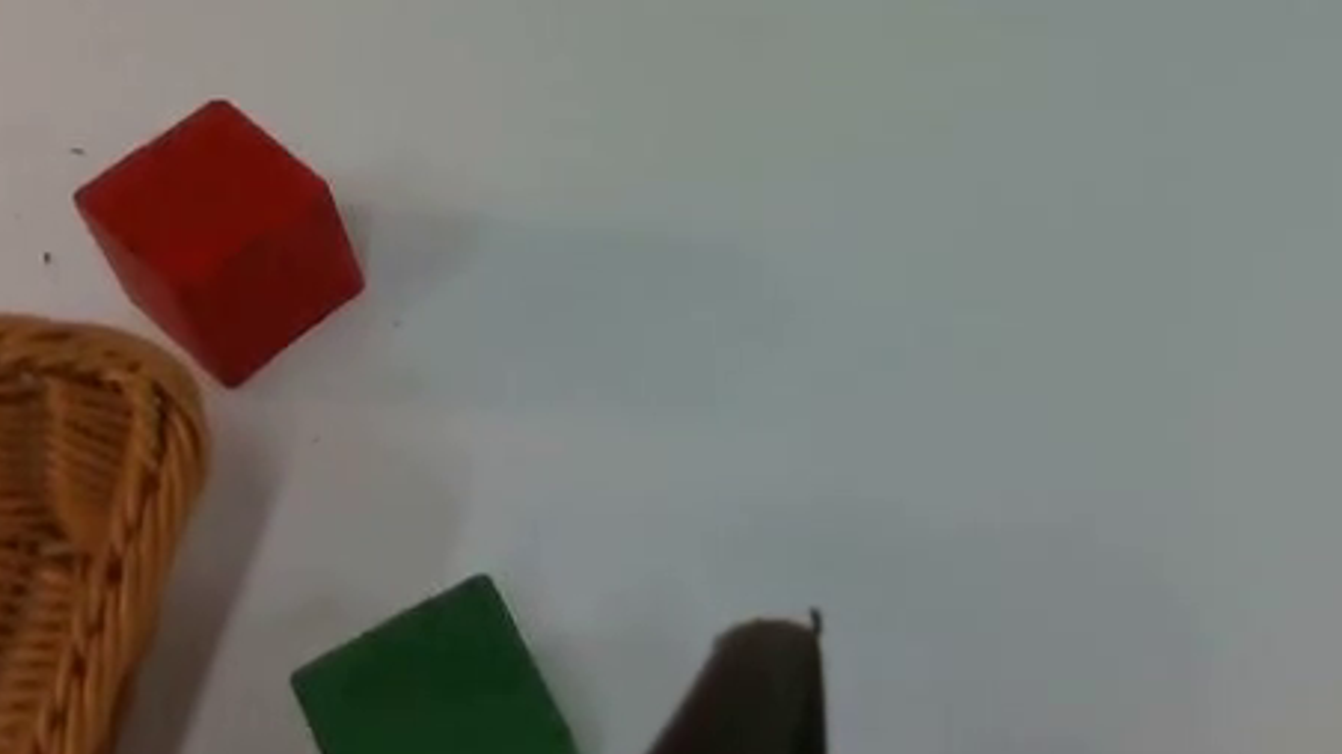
**Starting from the centre of the picture, which direction leads away from the basket located at (78, 420), right or left?**
Right

**Does a tool sliding straight from the red cube located at (215, 227) to the green cube located at (440, 731) move toward the image's right edge?**
Yes

**Suppose someone mistakenly exchanged the positions of the green cube located at (440, 731) and the red cube located at (215, 227). Would the red cube located at (215, 227) end up on the left or right of the green cube located at (440, 731) from this camera's view?**
Right

